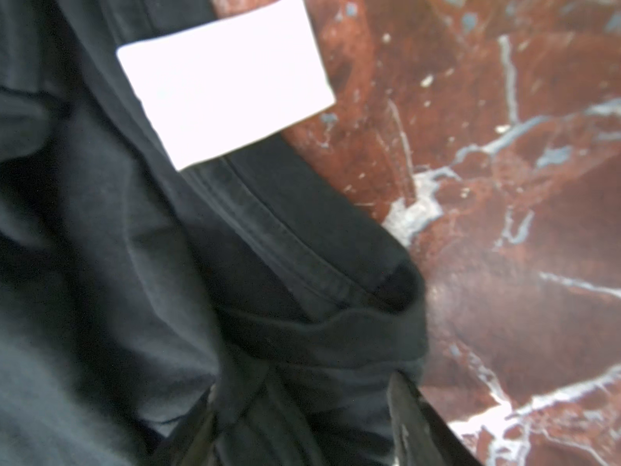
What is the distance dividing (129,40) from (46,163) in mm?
43

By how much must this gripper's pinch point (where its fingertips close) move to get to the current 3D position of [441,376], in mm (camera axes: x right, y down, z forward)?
(49, -2, 1)

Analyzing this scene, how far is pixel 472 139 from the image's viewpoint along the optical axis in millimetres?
72

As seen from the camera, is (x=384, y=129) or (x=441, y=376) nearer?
(x=384, y=129)

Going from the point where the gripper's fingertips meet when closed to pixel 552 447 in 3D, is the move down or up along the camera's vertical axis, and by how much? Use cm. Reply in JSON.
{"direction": "down", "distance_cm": 2.4}

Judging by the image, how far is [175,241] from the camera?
0.08 m

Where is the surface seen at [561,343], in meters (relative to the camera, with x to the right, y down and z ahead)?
(0.082, 0.034, 0.086)

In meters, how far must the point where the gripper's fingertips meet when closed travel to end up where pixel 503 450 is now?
0.08

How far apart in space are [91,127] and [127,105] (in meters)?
0.01

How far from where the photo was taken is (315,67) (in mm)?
72

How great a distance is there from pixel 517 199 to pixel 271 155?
0.237 feet

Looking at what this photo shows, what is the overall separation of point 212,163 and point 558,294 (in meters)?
0.11

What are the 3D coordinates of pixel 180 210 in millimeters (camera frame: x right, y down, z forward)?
(-42, -7, 84)

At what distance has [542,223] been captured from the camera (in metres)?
0.08

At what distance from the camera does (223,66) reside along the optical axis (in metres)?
0.07

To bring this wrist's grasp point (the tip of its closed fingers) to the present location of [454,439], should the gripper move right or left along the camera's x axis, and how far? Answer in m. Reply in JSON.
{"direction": "right", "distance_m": 0.037}

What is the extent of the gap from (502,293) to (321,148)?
7.2 cm

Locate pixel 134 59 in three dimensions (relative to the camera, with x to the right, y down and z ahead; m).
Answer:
(-0.046, -0.042, 0.067)

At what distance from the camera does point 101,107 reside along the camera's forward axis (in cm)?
7.6

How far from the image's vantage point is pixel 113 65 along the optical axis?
0.232 ft

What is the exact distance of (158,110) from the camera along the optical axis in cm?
7.0

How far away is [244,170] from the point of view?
78 mm

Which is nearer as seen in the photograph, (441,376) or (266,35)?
(266,35)

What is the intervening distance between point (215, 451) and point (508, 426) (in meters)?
0.10
